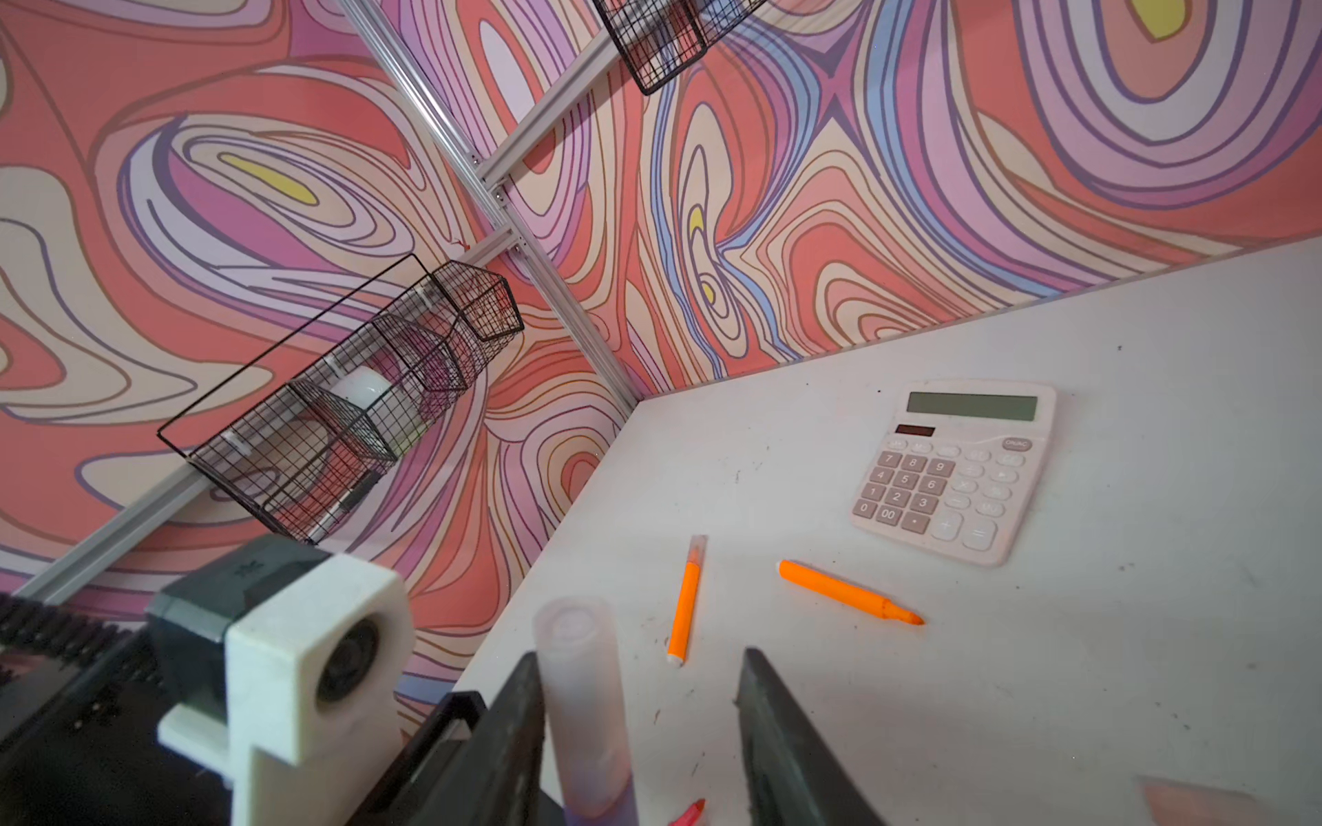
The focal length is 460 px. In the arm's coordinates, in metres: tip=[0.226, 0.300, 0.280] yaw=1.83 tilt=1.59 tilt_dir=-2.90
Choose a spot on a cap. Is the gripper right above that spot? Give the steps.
Cap: pixel (583, 707)
Spot straight below the gripper: (628, 675)
Gap right in the image ≈ -0.008 m
Gap up in the image ≈ -0.005 m
Image right, in the arm's axes = (cos(yaw), sin(yaw)) = (cos(1.83), sin(1.83)) = (-0.256, 0.967)
Image up, in the arm's axes = (-sin(yaw), cos(yaw)) = (-0.967, -0.256)
Move = gap right × image right + gap up × image up = -0.008 × (-0.256, 0.967) + (-0.005) × (-0.967, -0.256) = (0.007, -0.006) m
New position = tip + move = (0.226, 0.300) + (0.007, -0.006) = (0.233, 0.294) m
Length of the move = √(0.007² + (-0.006)²) = 0.009 m
Lined up (within 0.02 m)? 0.009 < 0.02, so yes
